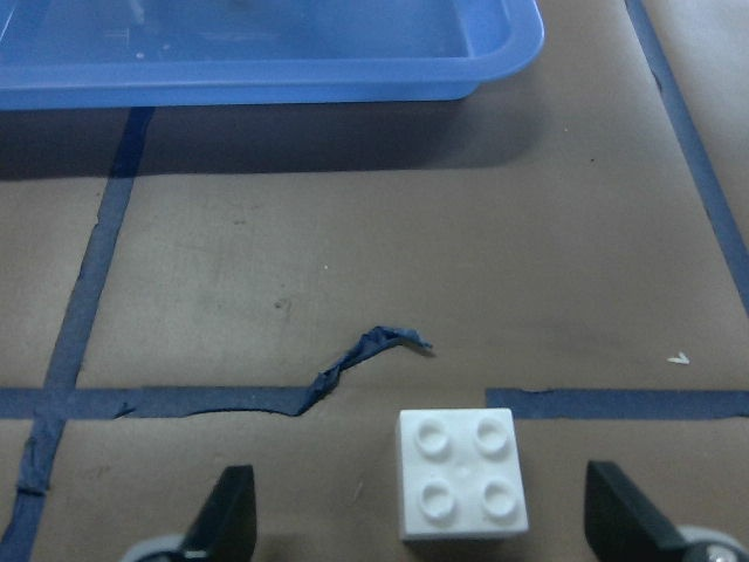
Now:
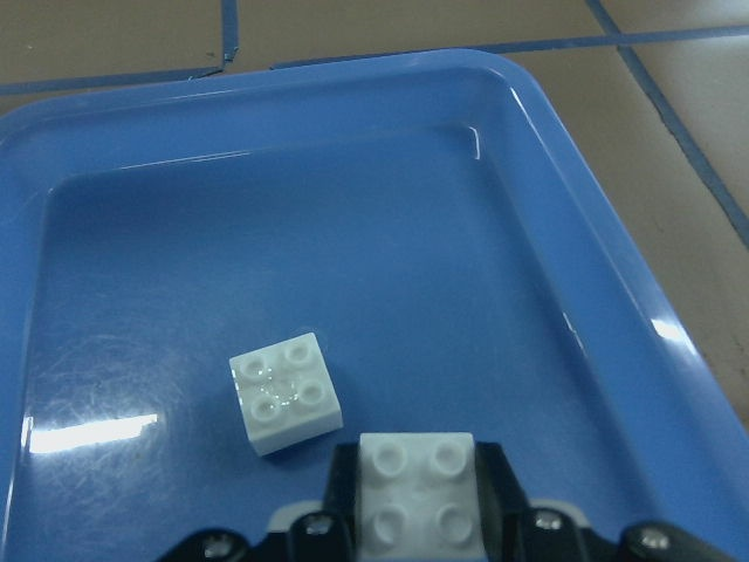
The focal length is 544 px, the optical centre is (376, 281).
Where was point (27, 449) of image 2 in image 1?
out of view
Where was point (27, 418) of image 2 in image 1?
out of view
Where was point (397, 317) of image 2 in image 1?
out of view
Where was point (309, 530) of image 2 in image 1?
on the gripper
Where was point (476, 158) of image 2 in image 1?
out of view
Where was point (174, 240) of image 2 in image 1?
out of view
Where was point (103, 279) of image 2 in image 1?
out of view
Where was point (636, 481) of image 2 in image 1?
out of view
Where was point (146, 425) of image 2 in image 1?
out of view
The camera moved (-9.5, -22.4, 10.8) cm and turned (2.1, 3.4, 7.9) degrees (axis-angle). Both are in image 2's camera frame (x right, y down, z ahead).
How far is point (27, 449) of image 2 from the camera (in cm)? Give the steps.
Match in image 1: out of view, so can't triangulate
Depth ≈ 19.6 cm
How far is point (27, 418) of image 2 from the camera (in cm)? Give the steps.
Match in image 1: out of view, so can't triangulate
Depth ≈ 20.2 cm
